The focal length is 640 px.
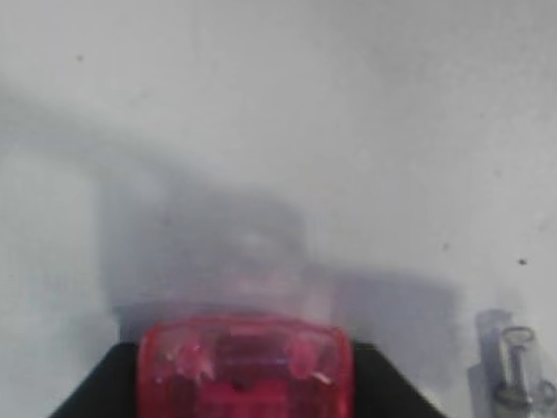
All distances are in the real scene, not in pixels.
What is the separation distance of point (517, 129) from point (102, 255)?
7.4 cm

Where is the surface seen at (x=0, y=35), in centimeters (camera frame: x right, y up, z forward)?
(-4.5, 2.8, 10.3)

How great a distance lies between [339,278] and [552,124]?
4.3cm

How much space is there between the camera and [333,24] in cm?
10.4

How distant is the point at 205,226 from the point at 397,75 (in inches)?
1.61

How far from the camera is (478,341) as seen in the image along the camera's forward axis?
119mm

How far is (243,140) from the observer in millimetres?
108

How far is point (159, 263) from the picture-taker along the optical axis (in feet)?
0.374

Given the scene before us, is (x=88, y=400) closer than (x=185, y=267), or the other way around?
(x=88, y=400)

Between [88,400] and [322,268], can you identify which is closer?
[88,400]

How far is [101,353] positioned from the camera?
11.8 cm

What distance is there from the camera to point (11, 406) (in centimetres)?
12.1

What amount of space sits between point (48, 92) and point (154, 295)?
40 mm

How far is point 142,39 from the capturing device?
0.339ft

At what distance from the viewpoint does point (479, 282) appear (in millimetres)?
116

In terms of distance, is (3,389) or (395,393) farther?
(3,389)

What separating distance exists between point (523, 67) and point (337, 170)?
0.033 metres

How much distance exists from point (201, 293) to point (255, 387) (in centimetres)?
2.1

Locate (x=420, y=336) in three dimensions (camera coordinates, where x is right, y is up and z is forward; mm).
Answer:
(26, -23, 119)

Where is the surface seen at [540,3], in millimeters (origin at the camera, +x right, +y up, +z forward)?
(40, 32, 104)

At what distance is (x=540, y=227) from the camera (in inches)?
4.47
